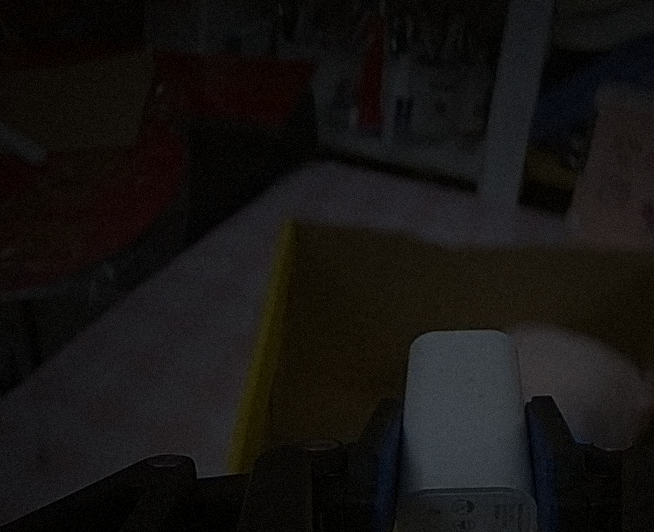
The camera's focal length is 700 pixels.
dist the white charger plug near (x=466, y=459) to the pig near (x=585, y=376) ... 11 in
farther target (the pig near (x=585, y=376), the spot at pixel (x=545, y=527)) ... the pig near (x=585, y=376)
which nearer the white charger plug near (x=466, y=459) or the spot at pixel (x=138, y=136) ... the white charger plug near (x=466, y=459)
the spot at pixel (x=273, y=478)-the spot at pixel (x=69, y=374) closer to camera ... the spot at pixel (x=273, y=478)
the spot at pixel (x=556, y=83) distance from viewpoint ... 29 in
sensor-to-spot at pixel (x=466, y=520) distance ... 5 in
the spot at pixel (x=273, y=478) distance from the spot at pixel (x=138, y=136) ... 26 in
